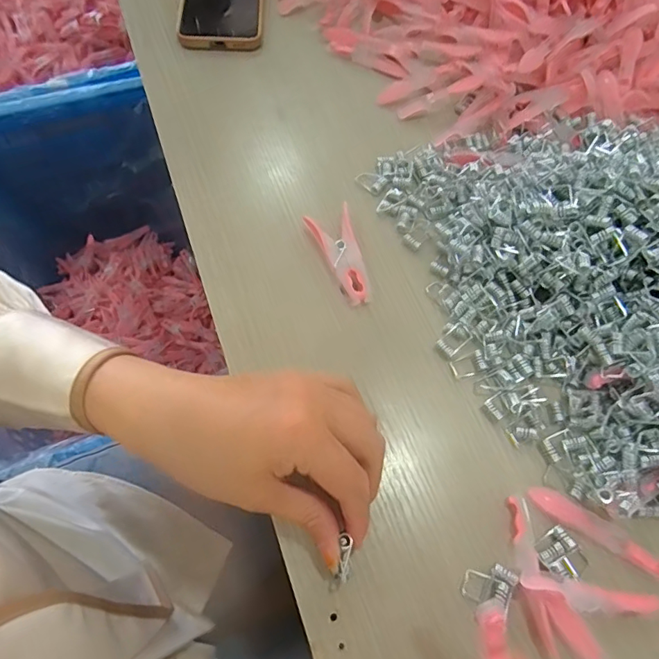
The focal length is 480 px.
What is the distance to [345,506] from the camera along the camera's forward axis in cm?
23.2

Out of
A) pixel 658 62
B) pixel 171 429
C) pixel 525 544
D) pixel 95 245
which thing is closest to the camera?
pixel 171 429

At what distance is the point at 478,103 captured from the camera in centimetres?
40.6

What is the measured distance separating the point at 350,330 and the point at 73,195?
88.9 centimetres

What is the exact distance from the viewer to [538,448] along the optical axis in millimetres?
294

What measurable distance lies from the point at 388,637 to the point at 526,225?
10.15 inches

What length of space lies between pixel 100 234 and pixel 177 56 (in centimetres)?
71.4

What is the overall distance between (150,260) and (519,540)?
3.038 ft

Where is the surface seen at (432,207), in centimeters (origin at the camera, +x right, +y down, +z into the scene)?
(7.8, -9.3, 36.5)

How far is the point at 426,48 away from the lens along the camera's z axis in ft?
1.425

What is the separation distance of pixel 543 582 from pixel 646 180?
0.820ft

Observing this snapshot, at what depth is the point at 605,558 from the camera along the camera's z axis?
26.8cm

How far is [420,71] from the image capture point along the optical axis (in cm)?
42.0

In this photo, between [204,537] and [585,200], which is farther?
[204,537]

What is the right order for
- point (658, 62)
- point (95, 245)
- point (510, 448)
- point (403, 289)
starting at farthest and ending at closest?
point (95, 245) → point (658, 62) → point (403, 289) → point (510, 448)

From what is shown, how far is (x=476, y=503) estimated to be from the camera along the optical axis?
28.3 centimetres

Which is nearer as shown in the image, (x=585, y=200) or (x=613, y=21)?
(x=585, y=200)

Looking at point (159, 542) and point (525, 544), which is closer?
point (525, 544)

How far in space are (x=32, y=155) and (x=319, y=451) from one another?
37.51 inches

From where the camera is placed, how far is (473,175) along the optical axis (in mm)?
364

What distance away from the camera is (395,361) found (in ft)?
1.037

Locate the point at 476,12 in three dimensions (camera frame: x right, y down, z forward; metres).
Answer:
(0.140, -0.303, 0.459)

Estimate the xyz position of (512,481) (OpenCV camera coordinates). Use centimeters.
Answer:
(11.0, 9.1, 28.7)
